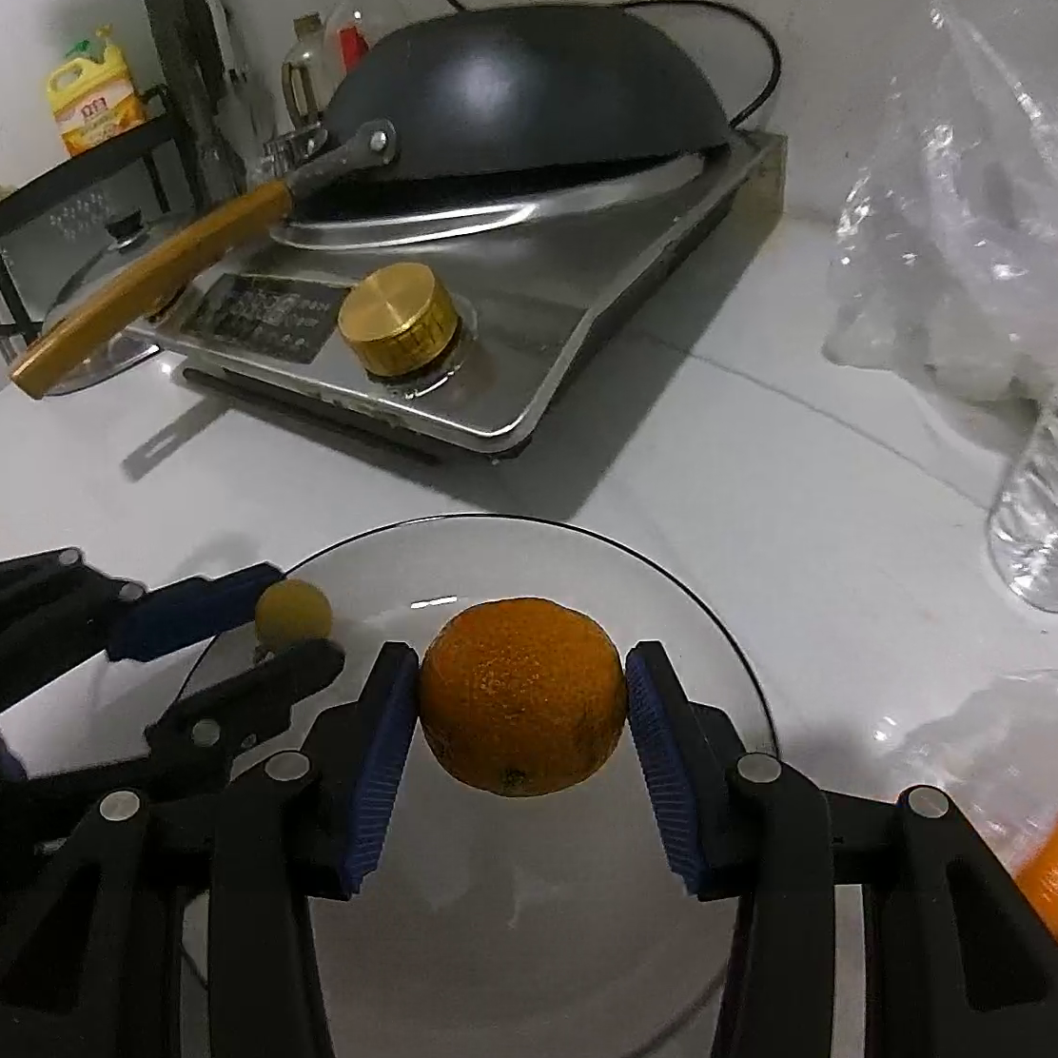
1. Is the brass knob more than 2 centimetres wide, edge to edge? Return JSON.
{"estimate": true}
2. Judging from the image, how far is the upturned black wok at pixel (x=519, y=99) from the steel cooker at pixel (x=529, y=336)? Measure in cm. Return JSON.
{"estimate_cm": 17.5}
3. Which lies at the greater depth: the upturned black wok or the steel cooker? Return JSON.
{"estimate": "upturned black wok"}
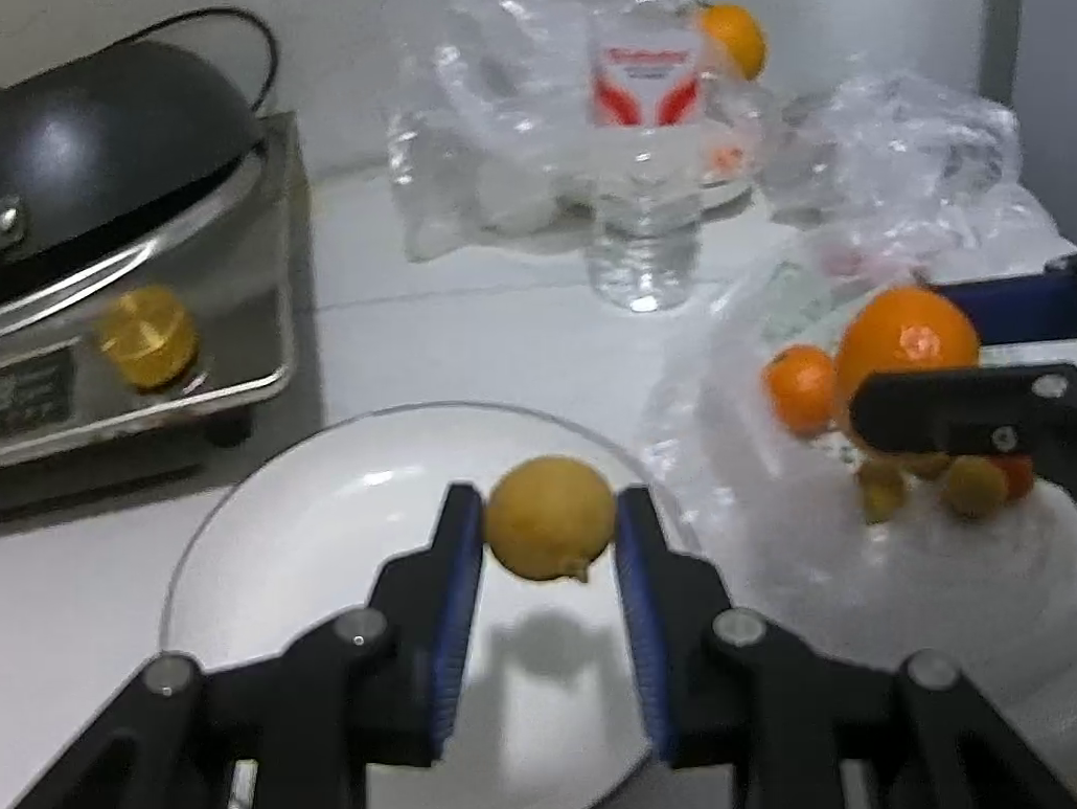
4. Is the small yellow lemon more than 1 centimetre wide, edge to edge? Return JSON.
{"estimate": true}
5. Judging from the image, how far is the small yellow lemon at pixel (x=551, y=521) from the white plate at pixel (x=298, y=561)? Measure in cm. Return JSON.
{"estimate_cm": 15.2}
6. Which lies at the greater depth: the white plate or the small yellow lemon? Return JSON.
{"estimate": "white plate"}
